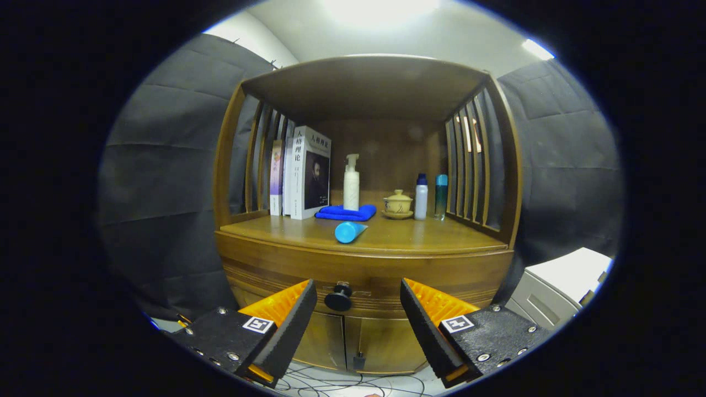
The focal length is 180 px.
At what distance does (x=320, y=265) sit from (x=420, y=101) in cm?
50.0

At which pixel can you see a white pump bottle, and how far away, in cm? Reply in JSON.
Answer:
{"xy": [351, 182], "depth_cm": 49.1}

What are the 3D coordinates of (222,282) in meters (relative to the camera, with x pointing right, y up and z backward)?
(-0.767, -0.495, -0.711)

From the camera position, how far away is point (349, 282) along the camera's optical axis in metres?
0.241

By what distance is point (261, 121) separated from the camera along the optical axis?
38.0 centimetres

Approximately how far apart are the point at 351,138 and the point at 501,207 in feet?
1.684

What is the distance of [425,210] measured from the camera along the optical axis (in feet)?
1.487

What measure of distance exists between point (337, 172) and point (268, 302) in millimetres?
542

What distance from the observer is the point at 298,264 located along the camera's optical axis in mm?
250

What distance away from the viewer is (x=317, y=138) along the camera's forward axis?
476 mm

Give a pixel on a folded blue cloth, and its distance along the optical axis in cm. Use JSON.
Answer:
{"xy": [346, 212], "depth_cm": 44.9}

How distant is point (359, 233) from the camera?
0.296 m

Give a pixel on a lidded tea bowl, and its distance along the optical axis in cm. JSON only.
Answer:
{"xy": [397, 204], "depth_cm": 45.7}

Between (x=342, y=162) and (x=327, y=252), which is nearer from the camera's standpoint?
(x=327, y=252)

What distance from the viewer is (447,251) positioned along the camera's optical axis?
228 millimetres

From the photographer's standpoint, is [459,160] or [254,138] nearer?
[254,138]

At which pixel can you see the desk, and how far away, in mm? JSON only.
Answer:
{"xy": [441, 234], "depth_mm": 309}

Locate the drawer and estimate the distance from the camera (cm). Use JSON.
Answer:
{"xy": [364, 275], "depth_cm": 23.7}

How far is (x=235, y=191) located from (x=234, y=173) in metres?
0.109

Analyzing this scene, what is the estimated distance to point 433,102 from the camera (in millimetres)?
383

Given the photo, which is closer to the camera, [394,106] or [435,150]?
[394,106]

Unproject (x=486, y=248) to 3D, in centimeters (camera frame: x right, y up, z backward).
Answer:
(19.6, -7.6, -21.9)
